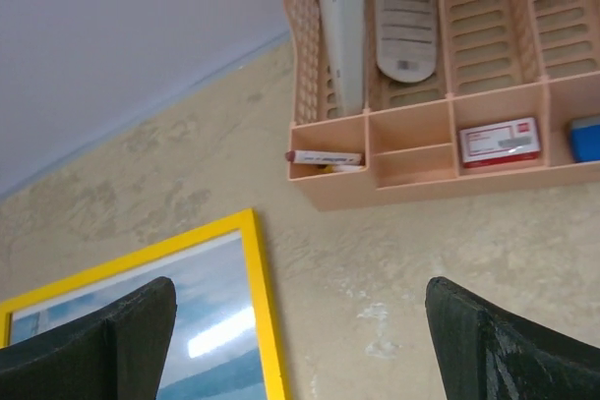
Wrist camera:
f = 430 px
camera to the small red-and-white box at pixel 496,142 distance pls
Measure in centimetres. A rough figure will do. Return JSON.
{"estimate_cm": 42}
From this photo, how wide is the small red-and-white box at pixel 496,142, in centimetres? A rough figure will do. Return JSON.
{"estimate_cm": 4}
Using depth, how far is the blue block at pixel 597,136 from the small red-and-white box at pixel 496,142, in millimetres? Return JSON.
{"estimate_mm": 90}
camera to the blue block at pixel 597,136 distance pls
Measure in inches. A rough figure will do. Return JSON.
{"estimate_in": 16}
